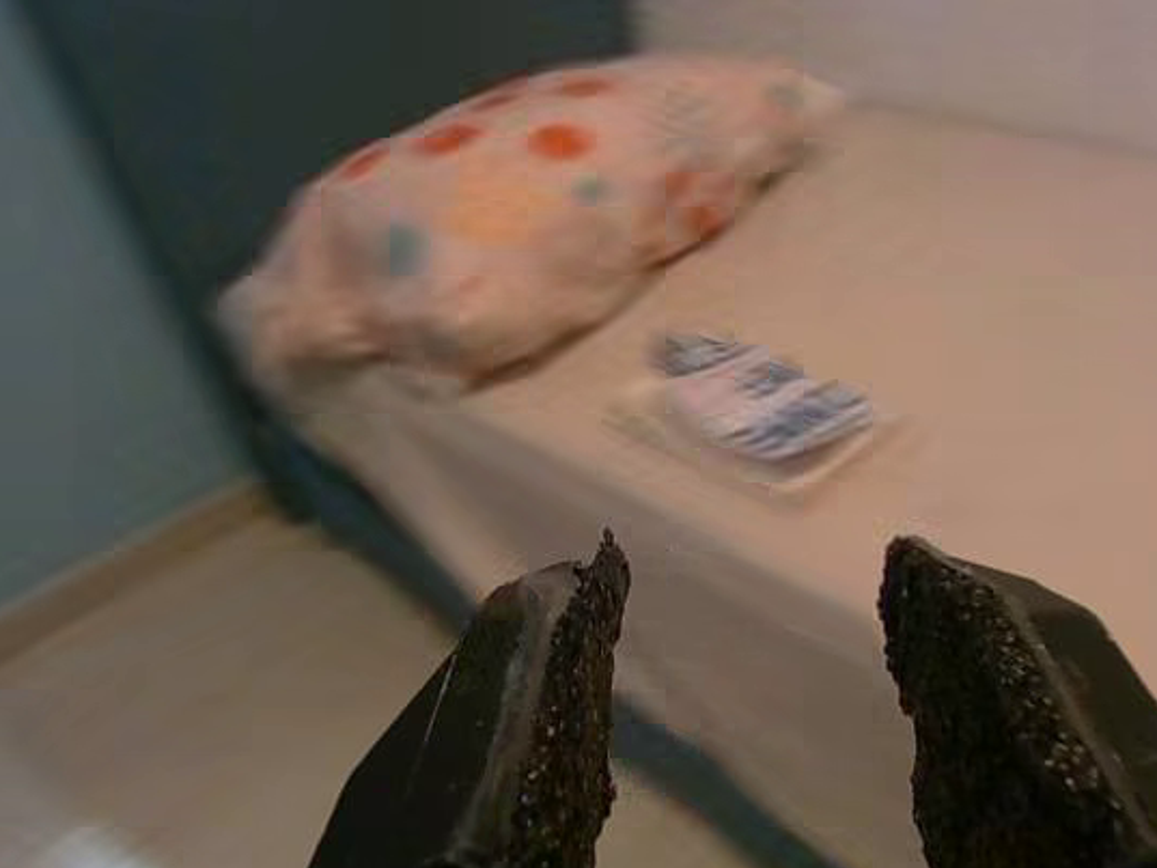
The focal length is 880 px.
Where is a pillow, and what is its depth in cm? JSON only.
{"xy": [481, 235], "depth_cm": 77.6}
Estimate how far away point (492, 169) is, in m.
0.814
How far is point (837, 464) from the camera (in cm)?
66.8
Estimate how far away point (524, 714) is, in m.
0.069
